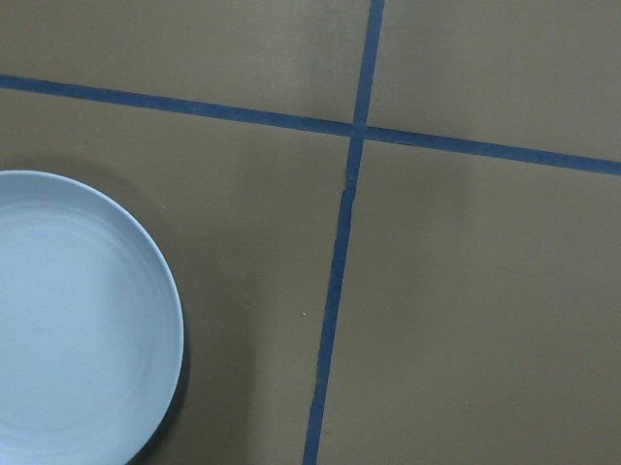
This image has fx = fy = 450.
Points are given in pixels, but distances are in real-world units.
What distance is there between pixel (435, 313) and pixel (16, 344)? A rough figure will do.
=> It's about 31cm.
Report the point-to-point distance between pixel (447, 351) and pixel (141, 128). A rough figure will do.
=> About 28cm, straight-line.
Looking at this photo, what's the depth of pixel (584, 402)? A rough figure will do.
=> Close to 34cm.
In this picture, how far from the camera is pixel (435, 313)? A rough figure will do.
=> I'd say 34cm.
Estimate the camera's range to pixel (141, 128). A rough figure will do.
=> Close to 34cm.
